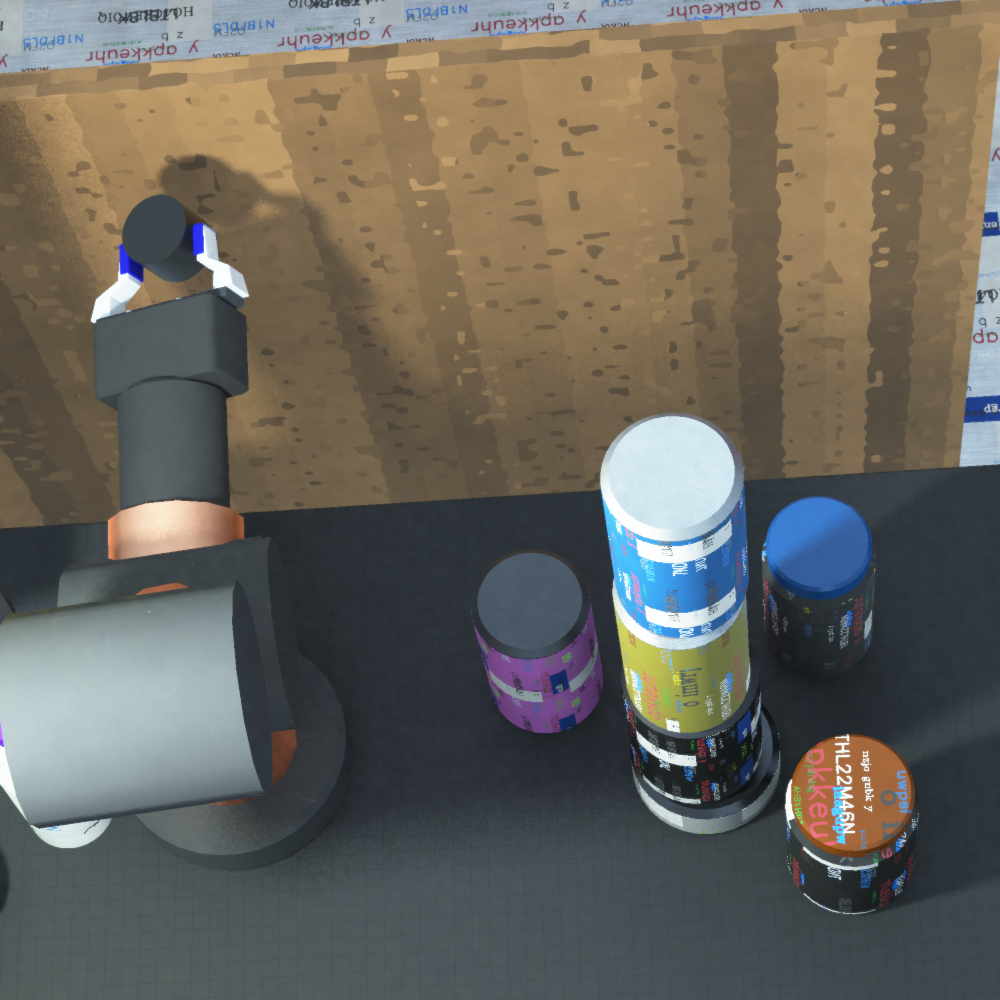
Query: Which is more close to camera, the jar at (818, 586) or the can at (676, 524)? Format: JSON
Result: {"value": "can"}
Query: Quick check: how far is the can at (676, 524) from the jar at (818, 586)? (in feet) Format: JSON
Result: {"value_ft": 0.9}
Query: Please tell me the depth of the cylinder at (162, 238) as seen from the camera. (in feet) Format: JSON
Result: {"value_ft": 5.7}
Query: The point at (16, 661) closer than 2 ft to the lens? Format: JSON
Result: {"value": false}
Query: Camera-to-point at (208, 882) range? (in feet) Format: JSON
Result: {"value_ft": 5.6}
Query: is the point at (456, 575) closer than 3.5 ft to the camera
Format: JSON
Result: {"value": false}
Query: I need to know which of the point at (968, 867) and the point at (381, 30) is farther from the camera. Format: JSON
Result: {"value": "point at (381, 30)"}
